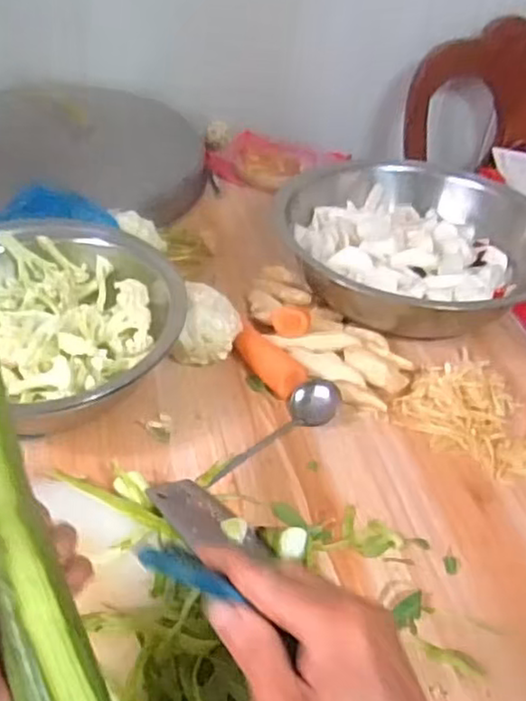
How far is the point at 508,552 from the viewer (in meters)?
0.584

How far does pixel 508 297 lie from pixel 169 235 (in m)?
0.428

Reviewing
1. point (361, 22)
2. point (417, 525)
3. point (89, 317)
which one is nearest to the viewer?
point (417, 525)

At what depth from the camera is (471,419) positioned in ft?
2.268

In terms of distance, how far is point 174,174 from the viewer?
3.421 feet

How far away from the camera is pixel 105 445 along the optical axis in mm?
644

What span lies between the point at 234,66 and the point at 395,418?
28.90 inches

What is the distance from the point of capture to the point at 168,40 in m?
1.159

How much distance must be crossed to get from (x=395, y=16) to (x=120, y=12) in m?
0.423

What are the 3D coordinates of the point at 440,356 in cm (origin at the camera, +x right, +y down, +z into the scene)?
(19.7, 1.1, 78.1)

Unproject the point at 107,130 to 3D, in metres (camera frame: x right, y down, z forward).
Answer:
(-0.220, -0.300, 0.979)

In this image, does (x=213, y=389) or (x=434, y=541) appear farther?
(x=213, y=389)

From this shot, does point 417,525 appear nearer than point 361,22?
Yes

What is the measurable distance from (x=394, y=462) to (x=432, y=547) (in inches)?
3.92

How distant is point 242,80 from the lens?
3.896 ft

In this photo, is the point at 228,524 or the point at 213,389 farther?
the point at 213,389

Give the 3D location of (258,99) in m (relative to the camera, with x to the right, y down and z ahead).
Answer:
(-0.013, -0.408, 1.199)

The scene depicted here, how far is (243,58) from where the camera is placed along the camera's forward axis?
1172mm

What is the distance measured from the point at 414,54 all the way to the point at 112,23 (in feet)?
1.555

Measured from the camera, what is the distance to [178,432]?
664 mm

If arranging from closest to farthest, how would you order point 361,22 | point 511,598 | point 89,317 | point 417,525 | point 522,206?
point 511,598 → point 417,525 → point 89,317 → point 522,206 → point 361,22

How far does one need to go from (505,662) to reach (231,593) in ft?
1.019

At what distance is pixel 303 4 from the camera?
112.7 cm
